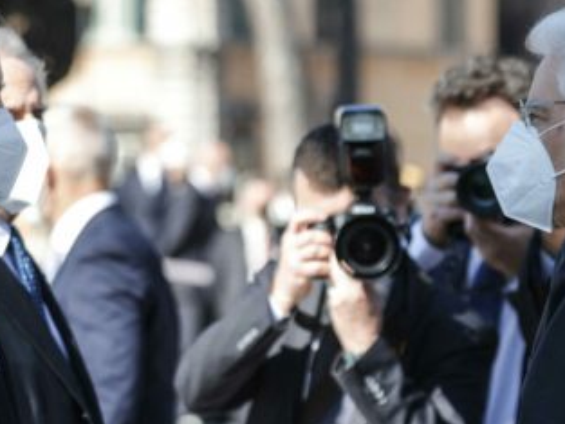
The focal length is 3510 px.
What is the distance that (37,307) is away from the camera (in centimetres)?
799

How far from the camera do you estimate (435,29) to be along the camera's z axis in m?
78.6

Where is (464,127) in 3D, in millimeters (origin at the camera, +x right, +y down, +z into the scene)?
(491, -229, 9460)

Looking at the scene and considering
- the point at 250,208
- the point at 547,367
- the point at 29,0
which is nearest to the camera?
the point at 547,367

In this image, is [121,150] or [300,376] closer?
[300,376]

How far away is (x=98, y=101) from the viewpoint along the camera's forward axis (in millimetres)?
68985

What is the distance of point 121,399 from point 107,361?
13 cm

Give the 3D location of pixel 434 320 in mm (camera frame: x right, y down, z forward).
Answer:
(360, 257, 8325)

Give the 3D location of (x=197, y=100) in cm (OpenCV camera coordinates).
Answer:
(-164, -216, 6788)

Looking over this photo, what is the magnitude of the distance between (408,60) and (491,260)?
6830cm

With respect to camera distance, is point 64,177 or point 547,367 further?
point 64,177

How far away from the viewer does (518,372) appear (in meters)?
8.99

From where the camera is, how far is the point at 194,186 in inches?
1120

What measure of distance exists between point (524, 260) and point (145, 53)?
198 ft

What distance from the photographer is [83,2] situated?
6739cm

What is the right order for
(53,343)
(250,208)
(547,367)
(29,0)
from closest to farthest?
(547,367)
(53,343)
(250,208)
(29,0)

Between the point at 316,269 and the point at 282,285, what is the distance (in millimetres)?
171

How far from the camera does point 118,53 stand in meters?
69.1

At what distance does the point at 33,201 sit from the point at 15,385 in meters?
0.50

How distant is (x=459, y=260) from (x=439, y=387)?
1.26 m

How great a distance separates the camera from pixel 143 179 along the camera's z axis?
28724 mm

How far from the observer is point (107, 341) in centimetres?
969

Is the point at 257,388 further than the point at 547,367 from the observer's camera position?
Yes
